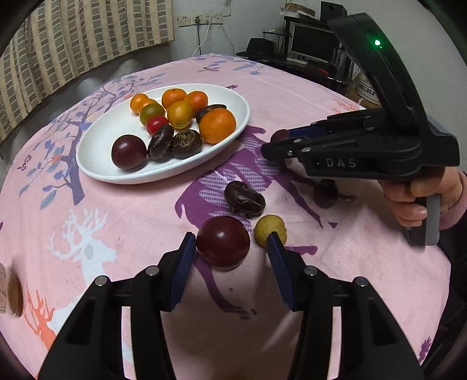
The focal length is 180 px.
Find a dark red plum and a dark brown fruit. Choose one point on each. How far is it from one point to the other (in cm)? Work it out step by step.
Dark red plum: pixel (223, 241), depth: about 11.0 cm
Dark brown fruit: pixel (244, 199), depth: about 14.1 cm
Difference across the image: about 2.9 cm
Depth difference = 14.1 - 11.0 = 3.1 cm
Straight-line distance = sqrt(difference across the image^2 + depth difference^2) = sqrt(2.9^2 + 3.1^2) = 4.2 cm
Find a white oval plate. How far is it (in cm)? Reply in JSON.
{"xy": [96, 152], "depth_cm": 20.3}
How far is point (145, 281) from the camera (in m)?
0.065
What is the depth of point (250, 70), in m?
0.415
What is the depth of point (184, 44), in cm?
82.7
